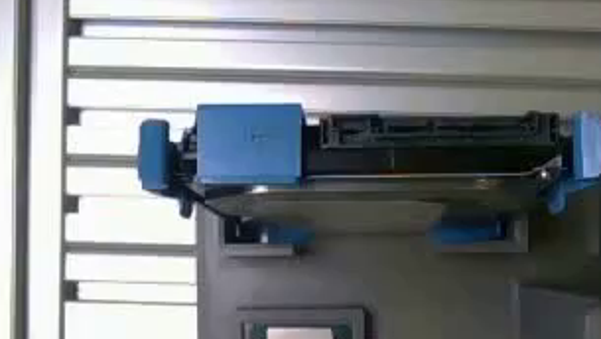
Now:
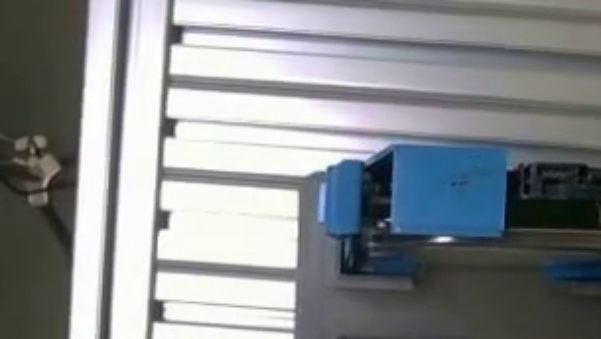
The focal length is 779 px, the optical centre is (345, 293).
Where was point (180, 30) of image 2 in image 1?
[79, 23]
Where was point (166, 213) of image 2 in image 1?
[74, 198]
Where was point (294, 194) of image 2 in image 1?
hidden
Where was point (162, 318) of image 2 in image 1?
[75, 297]
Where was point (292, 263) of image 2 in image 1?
[192, 239]
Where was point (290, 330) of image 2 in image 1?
[194, 303]
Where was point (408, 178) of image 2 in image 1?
[212, 134]
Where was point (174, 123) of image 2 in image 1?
[78, 111]
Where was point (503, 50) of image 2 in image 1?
[383, 27]
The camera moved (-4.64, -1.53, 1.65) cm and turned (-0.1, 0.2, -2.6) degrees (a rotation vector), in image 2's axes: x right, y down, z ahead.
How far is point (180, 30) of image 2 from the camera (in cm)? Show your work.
Same point in image 1: (79, 23)
Lens distortion: small
Corrected for the turn = (79, 23) rotated by (0.1, -0.2, 2.6) degrees = (88, 9)
Parallax in x = 88 - 180 = -92 px
Pixels from centre = 88 - 345 = -257 px
Depth = (focal length * move right - pixels from centre * move ahead) / parallax = (779 * (-4.64) - (-257) * 1.65) / (-92) = (-3614.56 - (-424.05)) / (-92) = -3190.51 / (-92) = 34.7 cm
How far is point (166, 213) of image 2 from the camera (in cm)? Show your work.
Same point in image 1: (74, 198)
Lens distortion: small
Corrected for the turn = (74, 198) rotated by (0.1, -0.2, 2.6) degrees = (76, 184)
Parallax in x = 76 - 166 = -90 px
Pixels from centre = 76 - 345 = -269 px
Depth = (focal length * move right - pixels from centre * move ahead) / parallax = (779 * (-4.64) - (-269) * 1.65) / (-90) = (-3614.56 - (-443.85)) / (-90) = -3170.71 / (-90) = 35.2 cm
